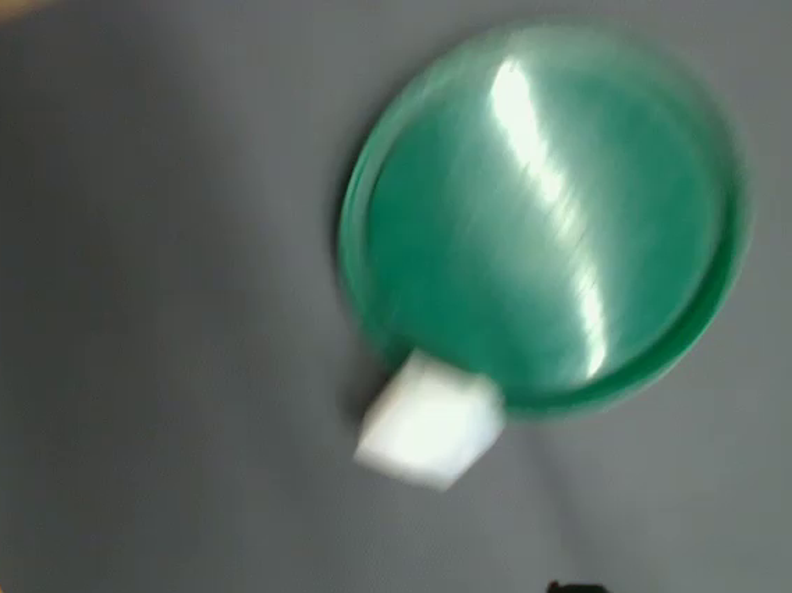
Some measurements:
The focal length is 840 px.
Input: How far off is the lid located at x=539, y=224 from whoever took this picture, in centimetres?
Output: About 18.4 cm.
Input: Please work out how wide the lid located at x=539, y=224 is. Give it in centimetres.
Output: Approximately 8.8 cm.
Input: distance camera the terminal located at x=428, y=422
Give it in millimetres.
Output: 185 mm from the camera.
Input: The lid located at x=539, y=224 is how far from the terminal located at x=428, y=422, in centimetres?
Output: They're about 4.9 cm apart.
